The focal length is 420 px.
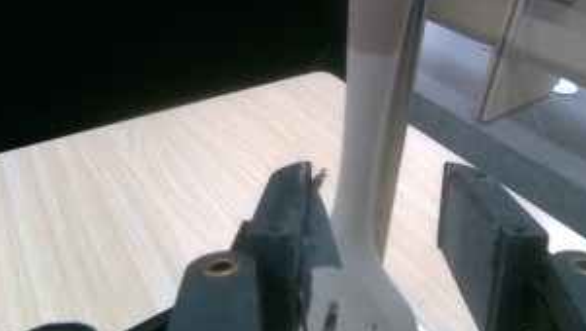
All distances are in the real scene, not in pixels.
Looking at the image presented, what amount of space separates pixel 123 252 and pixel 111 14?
36.1 cm

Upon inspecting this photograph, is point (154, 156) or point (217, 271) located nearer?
point (217, 271)

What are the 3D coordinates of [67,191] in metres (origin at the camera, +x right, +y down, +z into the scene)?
(-0.250, 0.029, 0.500)

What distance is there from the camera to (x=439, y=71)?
2.358 m

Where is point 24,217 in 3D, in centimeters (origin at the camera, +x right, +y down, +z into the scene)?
(-27.6, 5.3, 46.7)

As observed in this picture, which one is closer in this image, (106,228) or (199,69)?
(106,228)

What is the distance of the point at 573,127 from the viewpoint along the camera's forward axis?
1926 mm

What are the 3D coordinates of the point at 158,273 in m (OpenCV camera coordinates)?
(-0.123, 0.100, 0.407)

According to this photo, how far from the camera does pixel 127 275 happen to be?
40.7 centimetres

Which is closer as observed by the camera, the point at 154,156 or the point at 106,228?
the point at 106,228

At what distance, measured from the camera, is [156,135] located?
1.935 ft

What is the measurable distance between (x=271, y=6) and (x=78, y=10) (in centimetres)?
28.3

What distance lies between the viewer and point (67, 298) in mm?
389

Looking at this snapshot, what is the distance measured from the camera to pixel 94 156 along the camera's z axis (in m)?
0.552

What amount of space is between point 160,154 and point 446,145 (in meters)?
1.516

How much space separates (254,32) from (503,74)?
1.475 metres

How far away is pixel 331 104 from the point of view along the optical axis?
0.664 m

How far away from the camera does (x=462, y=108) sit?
2033 millimetres

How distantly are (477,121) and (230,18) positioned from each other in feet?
5.260

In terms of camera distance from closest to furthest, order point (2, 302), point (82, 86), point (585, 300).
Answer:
1. point (585, 300)
2. point (2, 302)
3. point (82, 86)

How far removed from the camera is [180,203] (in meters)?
0.483

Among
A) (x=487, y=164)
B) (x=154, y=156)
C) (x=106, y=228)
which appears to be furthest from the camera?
(x=487, y=164)

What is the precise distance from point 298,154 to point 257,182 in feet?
0.249
